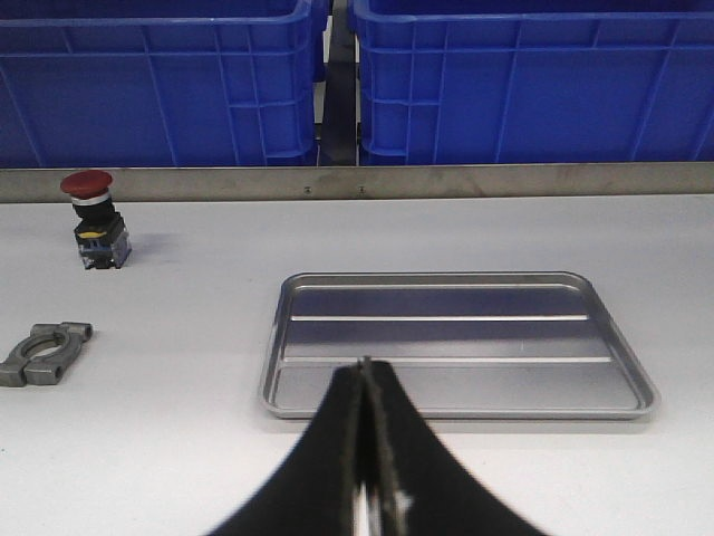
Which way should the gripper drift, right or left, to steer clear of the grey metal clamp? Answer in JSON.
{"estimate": "right"}
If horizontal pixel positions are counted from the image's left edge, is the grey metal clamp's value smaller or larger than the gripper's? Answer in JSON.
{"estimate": "smaller"}
